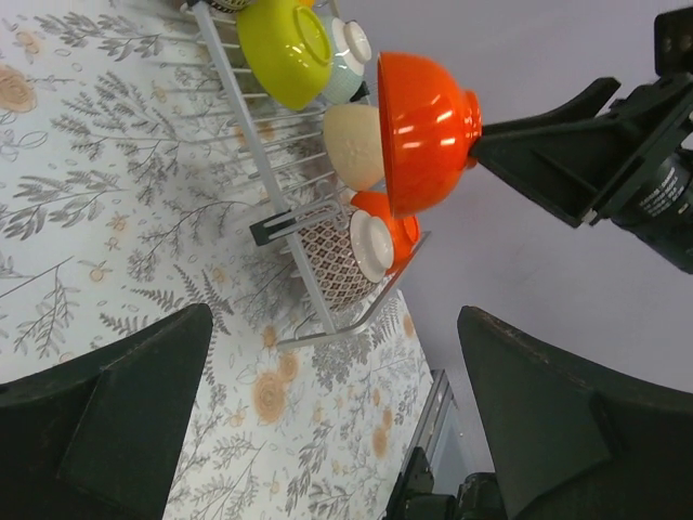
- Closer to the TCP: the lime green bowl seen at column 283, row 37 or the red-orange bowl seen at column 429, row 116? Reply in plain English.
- Comparing distances from the fingertips to the lime green bowl seen at column 283, row 37 and to the red-orange bowl seen at column 429, row 116, the shorter one belongs to the red-orange bowl.
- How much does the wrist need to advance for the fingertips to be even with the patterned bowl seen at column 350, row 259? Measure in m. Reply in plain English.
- The forward offset of the patterned bowl seen at column 350, row 259 from the gripper's fingertips along the gripper's axis is 0.172 metres.
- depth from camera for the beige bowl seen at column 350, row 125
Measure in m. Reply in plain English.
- In camera coordinates, the beige bowl seen at column 350, row 125 has a depth of 0.491 metres.
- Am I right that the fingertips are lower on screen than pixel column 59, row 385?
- No.
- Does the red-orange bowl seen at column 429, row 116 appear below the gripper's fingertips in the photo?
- No.
